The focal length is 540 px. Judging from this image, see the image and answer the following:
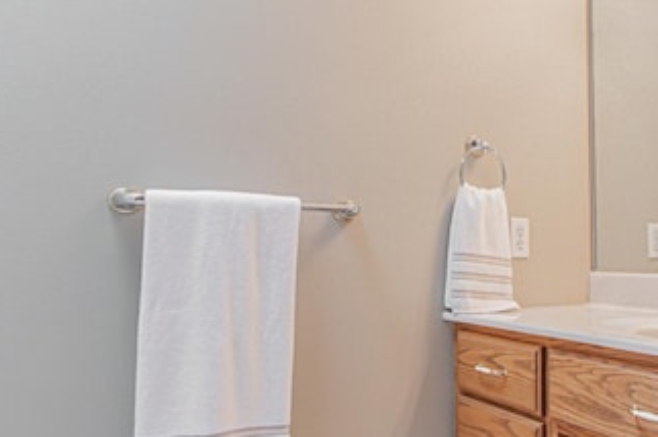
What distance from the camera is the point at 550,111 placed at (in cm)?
157

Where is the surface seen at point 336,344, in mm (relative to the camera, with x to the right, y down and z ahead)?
(26, 301, 1300)

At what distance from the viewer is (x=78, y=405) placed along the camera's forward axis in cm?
112

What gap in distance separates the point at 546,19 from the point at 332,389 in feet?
4.08

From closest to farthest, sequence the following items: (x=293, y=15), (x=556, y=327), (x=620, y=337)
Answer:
1. (x=620, y=337)
2. (x=556, y=327)
3. (x=293, y=15)

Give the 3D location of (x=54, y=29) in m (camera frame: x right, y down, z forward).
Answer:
(-0.52, -0.37, 1.14)

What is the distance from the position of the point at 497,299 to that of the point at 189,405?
77cm

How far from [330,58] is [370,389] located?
0.81 metres

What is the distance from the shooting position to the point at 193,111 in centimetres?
122

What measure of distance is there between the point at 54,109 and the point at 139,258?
33cm

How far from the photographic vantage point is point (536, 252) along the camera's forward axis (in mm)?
1526

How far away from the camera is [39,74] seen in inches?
44.4

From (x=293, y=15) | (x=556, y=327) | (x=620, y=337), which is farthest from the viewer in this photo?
(x=293, y=15)

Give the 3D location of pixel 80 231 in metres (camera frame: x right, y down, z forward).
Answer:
(-0.47, 0.03, 1.13)

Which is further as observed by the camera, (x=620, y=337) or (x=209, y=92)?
(x=209, y=92)

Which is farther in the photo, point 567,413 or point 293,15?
point 293,15

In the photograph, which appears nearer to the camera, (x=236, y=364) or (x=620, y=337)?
(x=620, y=337)

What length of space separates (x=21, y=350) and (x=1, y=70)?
0.52m

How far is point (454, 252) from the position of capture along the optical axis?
136 cm

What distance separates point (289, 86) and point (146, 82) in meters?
0.30

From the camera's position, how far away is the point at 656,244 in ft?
4.76

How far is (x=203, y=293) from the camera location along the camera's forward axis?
1.12m

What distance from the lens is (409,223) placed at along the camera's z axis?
139 cm
